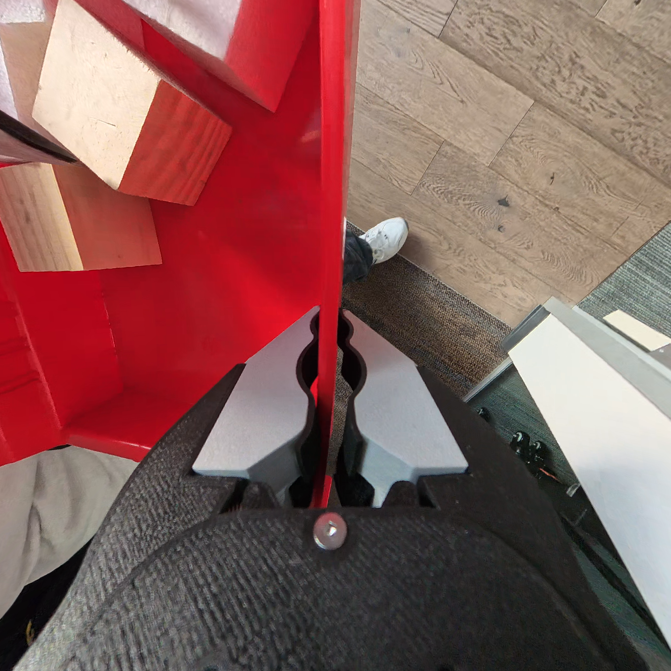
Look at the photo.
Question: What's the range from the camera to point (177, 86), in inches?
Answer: Point (177, 86) sits about 5in away.

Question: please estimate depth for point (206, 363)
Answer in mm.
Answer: I'd estimate 214mm.

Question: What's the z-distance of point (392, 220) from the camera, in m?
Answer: I'd say 0.87m.

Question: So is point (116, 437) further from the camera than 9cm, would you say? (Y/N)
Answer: Y.

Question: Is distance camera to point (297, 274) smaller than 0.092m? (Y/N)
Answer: N.

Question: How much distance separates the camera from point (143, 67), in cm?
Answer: 11cm or so.

